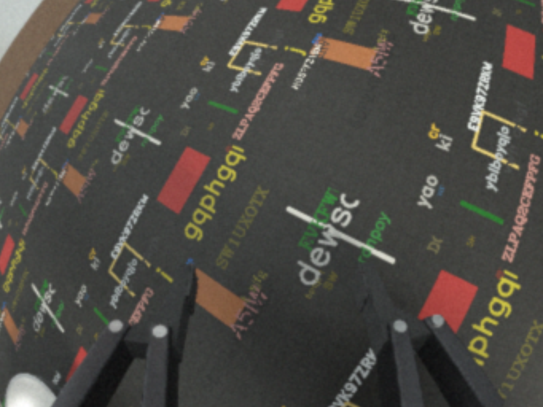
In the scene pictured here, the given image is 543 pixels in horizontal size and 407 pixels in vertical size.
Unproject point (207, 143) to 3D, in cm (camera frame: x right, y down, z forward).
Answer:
(-3.6, -3.4, 17.8)

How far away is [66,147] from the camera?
22.6 cm

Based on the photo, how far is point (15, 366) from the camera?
0.188 metres

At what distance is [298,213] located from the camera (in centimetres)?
15.1

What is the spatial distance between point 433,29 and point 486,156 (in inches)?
3.21

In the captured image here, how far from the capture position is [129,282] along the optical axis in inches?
6.73

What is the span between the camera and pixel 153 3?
0.242m

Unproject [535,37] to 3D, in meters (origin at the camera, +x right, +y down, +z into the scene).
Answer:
(0.162, -0.092, 0.127)

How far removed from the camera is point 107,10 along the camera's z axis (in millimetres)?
273

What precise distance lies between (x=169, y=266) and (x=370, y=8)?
0.194m

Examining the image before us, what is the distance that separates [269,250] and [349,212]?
4.1cm

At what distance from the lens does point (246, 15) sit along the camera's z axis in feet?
0.647

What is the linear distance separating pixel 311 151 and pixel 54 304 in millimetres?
205

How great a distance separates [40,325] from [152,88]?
0.201 metres

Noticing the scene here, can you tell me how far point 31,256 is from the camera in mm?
209

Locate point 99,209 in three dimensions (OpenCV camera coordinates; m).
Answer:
(-0.115, 0.006, 0.193)

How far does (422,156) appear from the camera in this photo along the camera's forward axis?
138 mm
